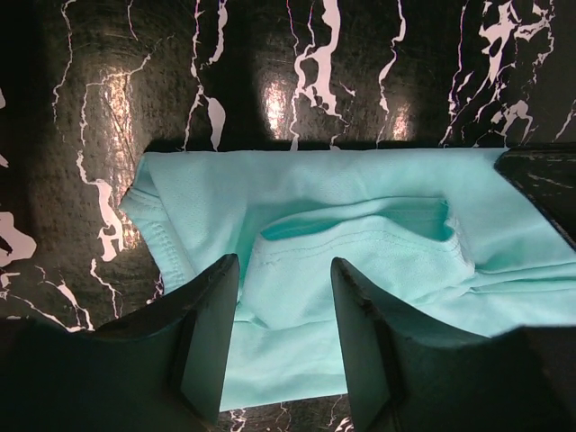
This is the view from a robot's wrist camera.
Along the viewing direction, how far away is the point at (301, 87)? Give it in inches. 7.1 inches
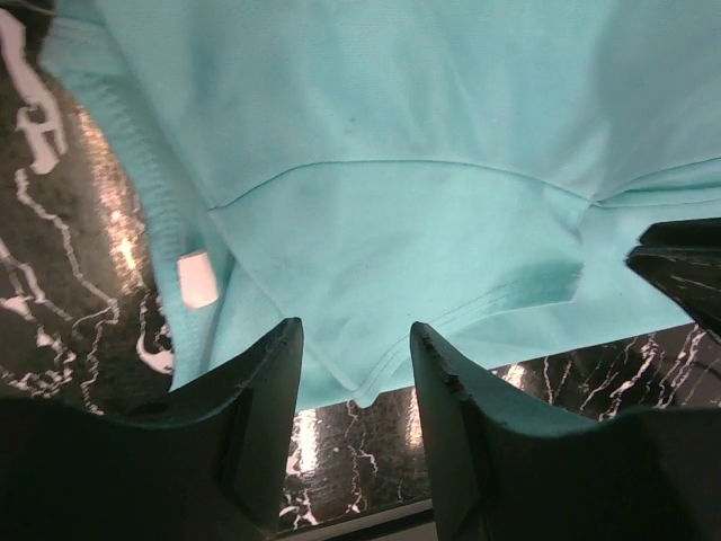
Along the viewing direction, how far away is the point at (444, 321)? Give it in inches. 10.1 inches
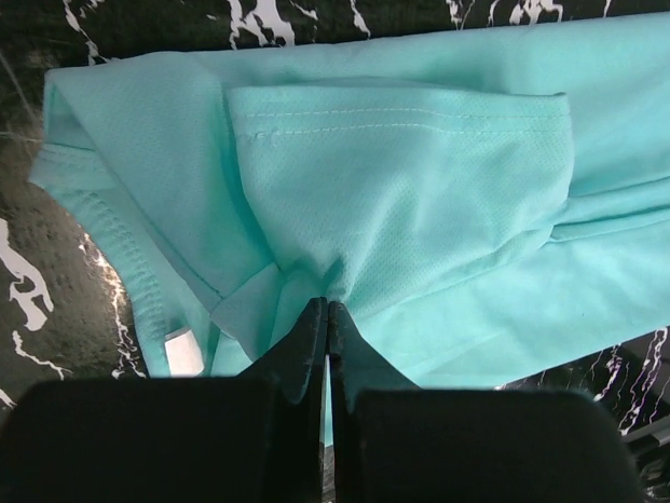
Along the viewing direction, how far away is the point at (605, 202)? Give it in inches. 9.7 inches
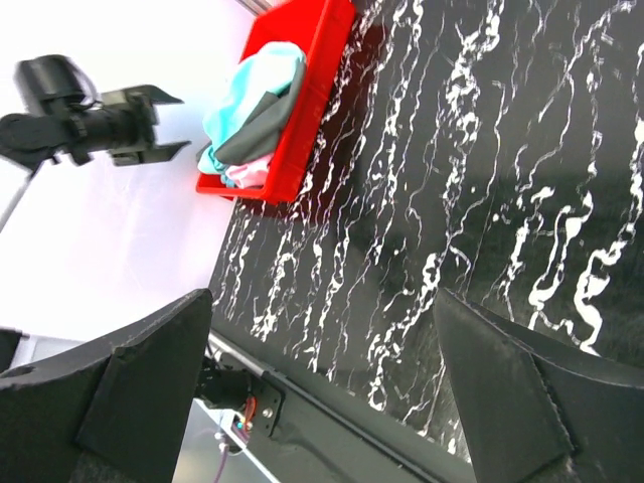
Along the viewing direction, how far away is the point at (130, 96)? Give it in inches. 23.3 inches
